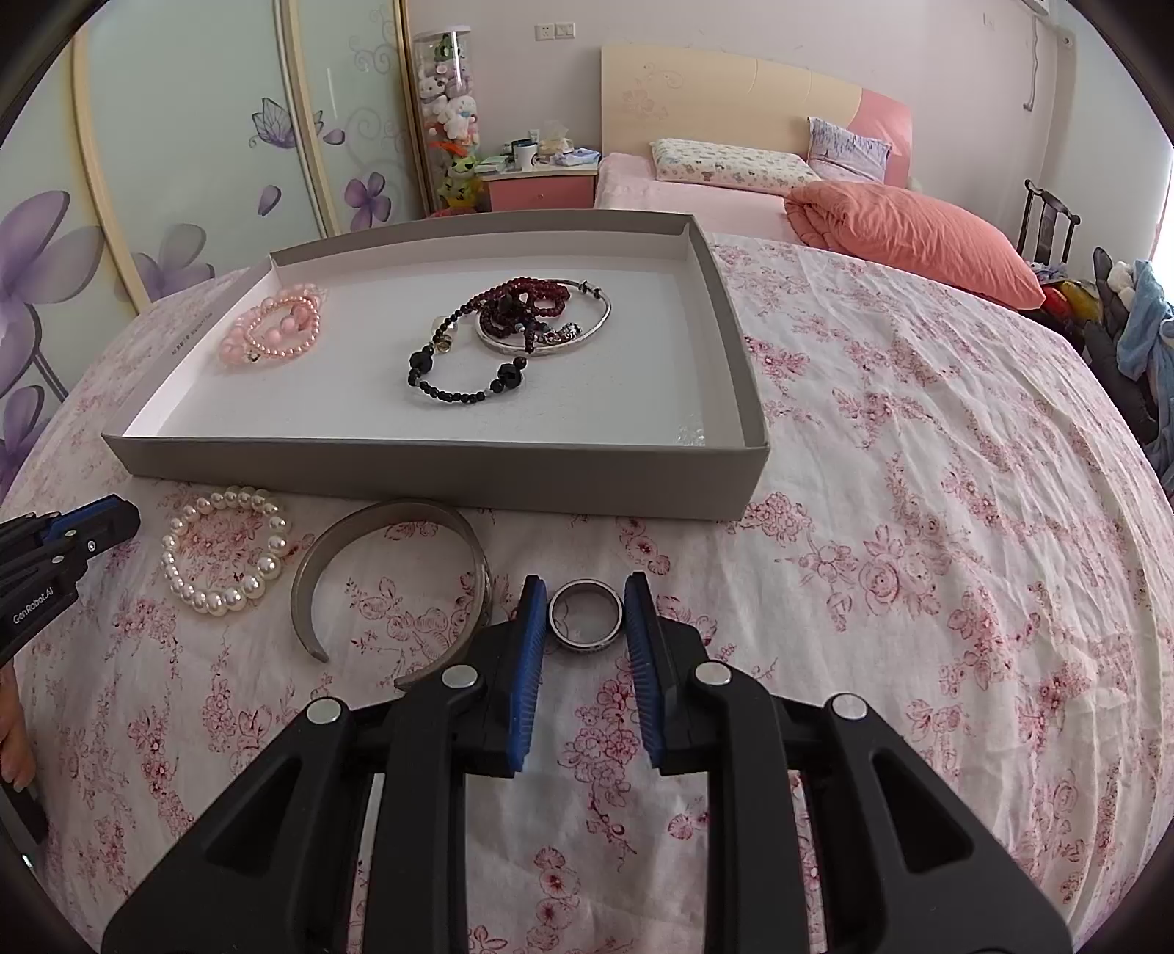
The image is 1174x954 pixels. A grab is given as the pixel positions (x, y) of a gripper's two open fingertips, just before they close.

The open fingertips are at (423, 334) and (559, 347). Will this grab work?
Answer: No

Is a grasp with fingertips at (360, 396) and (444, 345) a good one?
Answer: No

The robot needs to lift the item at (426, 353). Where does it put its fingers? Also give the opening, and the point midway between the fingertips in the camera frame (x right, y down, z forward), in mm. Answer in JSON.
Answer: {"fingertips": [[398, 365], [547, 376]], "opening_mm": 74, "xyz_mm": [-53, -48, 193]}

